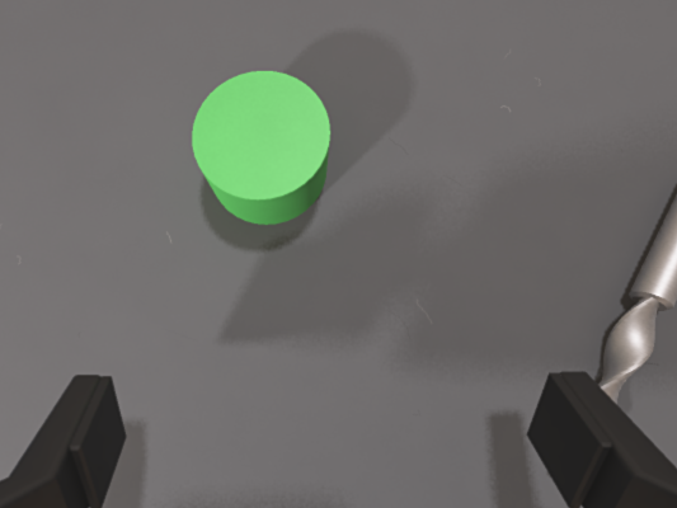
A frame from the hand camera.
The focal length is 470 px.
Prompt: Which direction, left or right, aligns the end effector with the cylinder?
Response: left

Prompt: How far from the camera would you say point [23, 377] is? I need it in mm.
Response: around 135 millimeters

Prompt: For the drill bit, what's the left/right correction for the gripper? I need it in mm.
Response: 82 millimeters right

